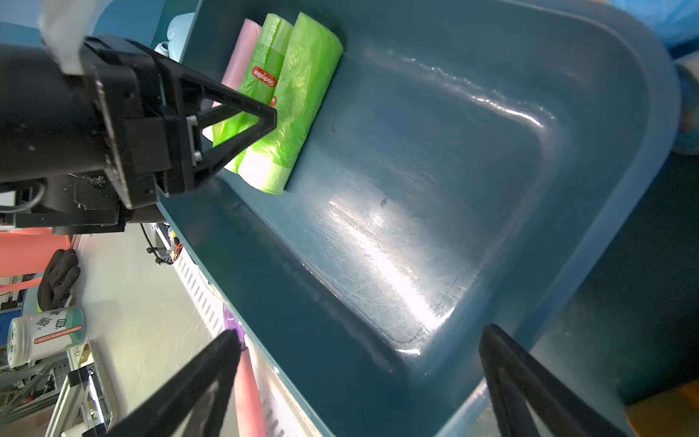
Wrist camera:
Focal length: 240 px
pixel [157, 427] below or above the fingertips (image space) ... Below
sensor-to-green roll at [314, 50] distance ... 209mm
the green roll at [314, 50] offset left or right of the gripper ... Left by 36mm
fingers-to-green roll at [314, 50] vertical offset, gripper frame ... Up by 107mm
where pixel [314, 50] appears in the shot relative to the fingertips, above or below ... Above
